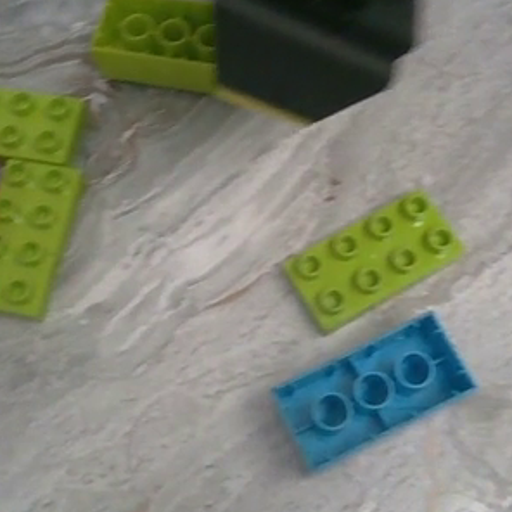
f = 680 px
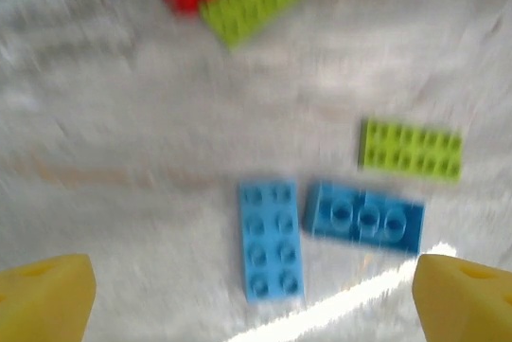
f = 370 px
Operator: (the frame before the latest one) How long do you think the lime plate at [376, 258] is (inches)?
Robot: roughly 2.5 inches
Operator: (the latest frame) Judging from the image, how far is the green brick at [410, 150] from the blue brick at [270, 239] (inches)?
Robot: roughly 4.1 inches
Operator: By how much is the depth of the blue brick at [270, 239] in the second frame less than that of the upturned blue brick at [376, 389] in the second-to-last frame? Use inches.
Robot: 1.4 inches
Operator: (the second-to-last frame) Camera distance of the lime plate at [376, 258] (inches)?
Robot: roughly 10.2 inches
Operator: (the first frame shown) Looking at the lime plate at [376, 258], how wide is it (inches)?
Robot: roughly 1.3 inches
